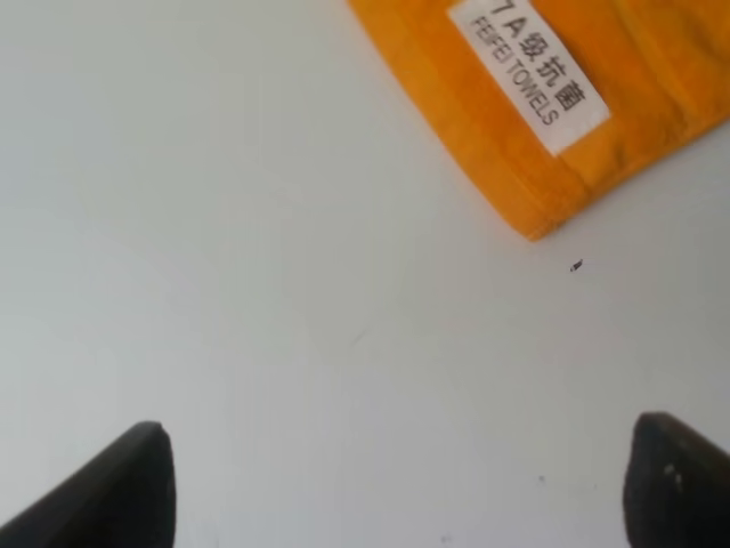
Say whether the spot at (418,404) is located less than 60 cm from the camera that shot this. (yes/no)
Yes
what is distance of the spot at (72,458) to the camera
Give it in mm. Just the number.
311
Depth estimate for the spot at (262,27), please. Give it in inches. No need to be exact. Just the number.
13
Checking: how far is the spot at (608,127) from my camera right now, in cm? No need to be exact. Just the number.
30
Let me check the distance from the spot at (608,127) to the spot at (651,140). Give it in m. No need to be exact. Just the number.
0.02
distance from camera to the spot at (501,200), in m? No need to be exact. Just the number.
0.31
